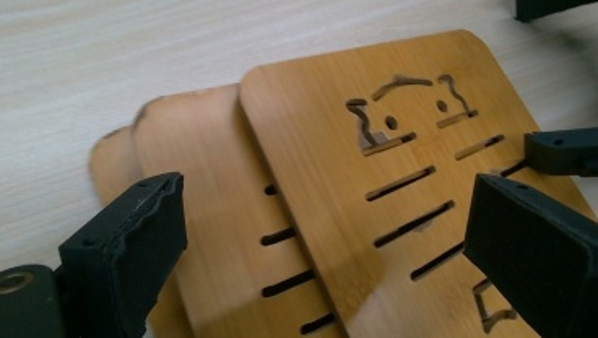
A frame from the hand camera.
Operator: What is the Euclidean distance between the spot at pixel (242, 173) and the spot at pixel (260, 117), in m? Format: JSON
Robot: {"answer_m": 0.02}
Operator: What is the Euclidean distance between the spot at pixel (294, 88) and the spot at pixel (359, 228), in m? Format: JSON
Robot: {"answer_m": 0.06}
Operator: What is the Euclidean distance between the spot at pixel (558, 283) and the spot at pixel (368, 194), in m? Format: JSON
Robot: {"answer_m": 0.07}
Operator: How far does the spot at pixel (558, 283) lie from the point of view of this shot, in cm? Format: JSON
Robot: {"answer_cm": 7}
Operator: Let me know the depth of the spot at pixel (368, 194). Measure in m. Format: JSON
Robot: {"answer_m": 0.13}
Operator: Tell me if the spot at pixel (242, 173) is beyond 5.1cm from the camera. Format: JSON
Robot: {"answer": true}
